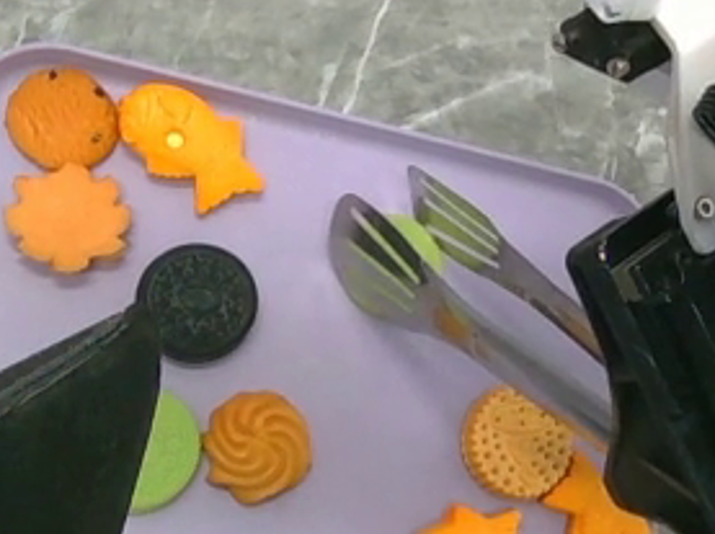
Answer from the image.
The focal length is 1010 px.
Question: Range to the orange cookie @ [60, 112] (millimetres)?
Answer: roughly 391 millimetres

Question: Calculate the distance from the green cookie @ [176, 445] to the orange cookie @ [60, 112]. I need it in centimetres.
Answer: roughly 13.6 centimetres

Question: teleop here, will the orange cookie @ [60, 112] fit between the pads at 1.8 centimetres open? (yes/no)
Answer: no

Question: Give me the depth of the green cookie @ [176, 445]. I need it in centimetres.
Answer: roughly 37.0 centimetres

